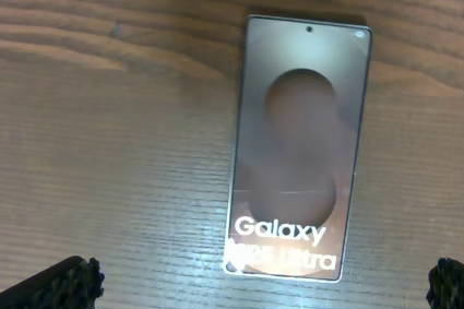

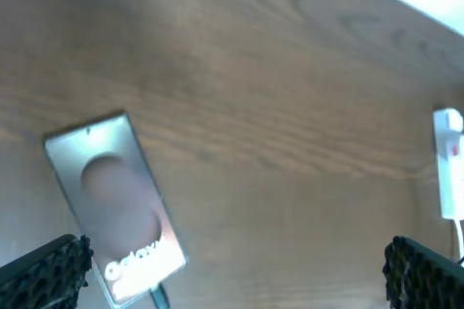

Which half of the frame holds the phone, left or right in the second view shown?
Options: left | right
left

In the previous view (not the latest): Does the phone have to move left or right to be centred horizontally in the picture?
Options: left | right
left

